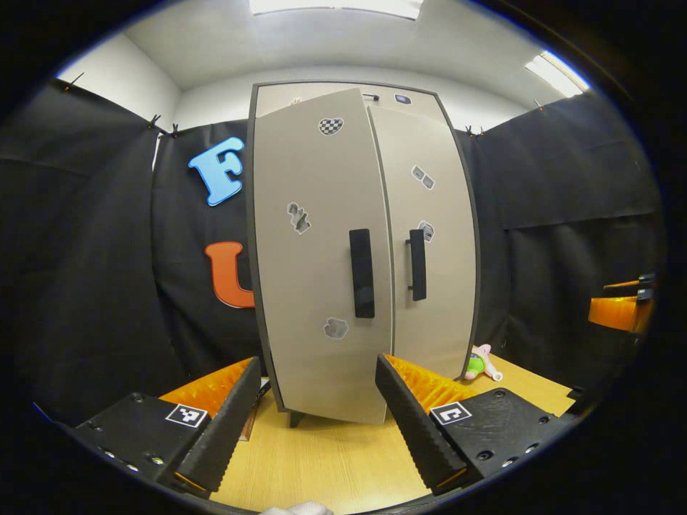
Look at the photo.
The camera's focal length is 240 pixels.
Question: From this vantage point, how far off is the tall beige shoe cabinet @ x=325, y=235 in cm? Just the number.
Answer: 35.4

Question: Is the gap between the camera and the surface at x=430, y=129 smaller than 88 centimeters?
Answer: Yes.

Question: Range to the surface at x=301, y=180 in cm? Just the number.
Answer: 35.7

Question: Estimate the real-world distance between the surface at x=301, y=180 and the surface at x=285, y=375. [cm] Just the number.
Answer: 41.9

